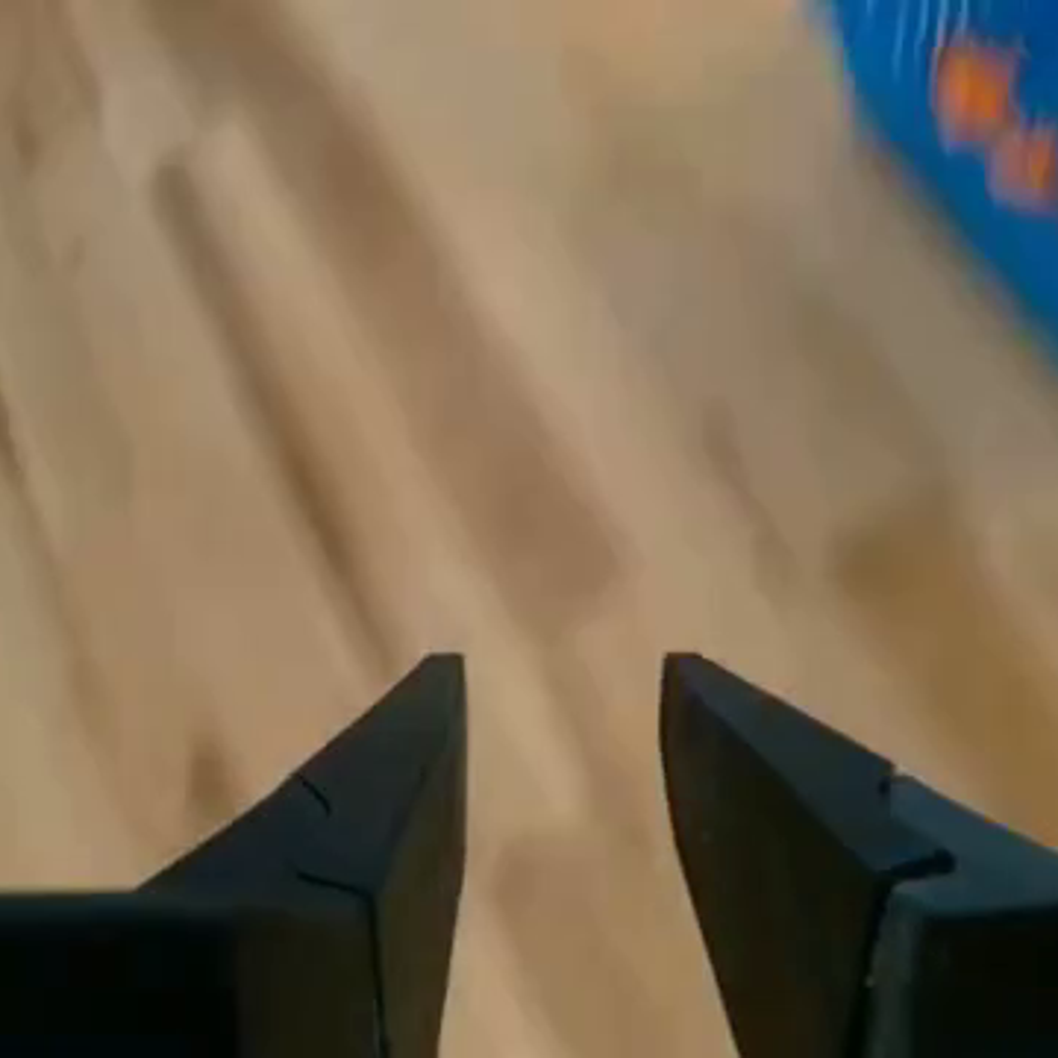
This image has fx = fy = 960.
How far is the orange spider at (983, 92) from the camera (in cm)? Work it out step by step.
Actual span: about 2.2 cm
Edge pixels: (933, 92), (1012, 92)
Span in pixels = 1012 - 933 = 79 px
Distance from the camera = focal length * actual span / span in pixels = 960 * 2.2 / 79 = 26.7 cm
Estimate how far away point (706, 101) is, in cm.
29.8
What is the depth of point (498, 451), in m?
0.297
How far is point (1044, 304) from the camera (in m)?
0.241
